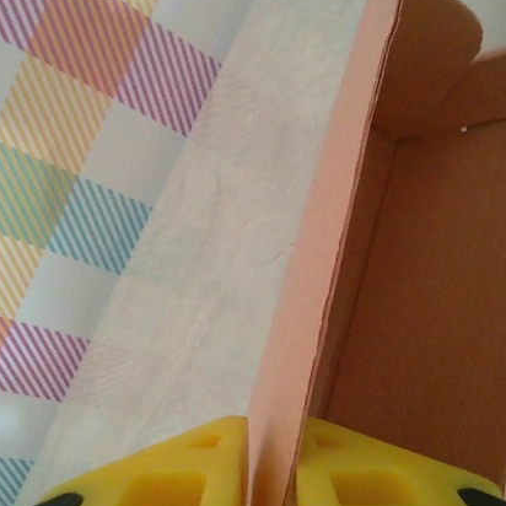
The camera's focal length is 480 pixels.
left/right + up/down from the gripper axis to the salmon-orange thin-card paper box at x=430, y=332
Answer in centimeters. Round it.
6 right; 3 down

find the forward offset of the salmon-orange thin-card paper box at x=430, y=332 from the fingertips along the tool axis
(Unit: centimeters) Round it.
8

